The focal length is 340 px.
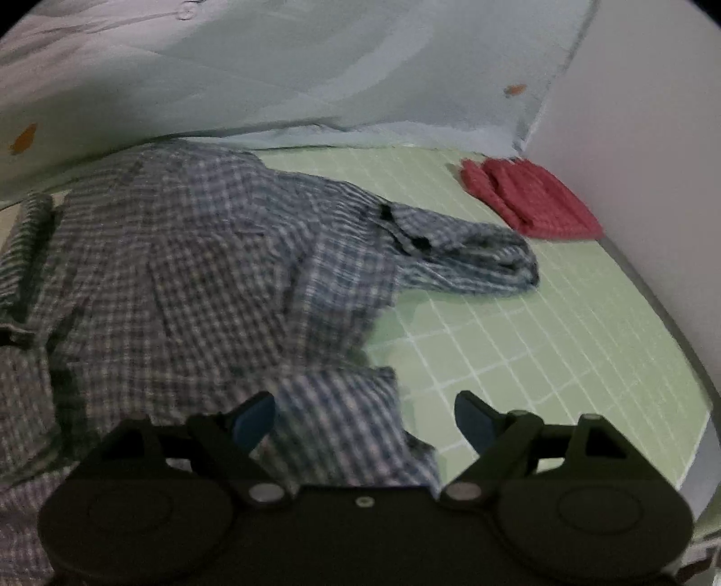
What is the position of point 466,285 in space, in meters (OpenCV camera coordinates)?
(0.102, -0.030, 0.334)

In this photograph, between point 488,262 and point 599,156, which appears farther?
point 599,156

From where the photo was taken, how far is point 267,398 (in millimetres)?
122

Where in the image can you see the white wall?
[653, 157]

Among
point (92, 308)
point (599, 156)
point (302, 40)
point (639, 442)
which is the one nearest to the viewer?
point (92, 308)

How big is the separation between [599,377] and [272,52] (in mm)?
553

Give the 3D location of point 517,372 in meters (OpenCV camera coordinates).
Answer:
(0.143, 0.055, 0.293)

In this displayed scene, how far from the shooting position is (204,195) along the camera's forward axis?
28.3cm

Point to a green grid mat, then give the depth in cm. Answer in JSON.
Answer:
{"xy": [563, 338], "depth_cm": 34.0}

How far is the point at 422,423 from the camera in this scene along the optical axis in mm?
241

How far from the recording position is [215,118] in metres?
0.36

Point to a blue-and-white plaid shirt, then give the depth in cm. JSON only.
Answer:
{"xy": [189, 270], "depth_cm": 25.4}

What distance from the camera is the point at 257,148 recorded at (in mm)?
433

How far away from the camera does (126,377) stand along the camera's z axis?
7.60 inches

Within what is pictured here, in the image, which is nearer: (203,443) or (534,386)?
(203,443)

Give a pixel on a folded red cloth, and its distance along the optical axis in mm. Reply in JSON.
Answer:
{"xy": [532, 203], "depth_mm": 496}

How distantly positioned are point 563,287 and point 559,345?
0.12 metres

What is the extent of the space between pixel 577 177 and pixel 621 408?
50.3 centimetres

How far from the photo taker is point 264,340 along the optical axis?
0.792ft

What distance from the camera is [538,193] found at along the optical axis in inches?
20.72

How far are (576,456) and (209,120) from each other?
19.55 inches
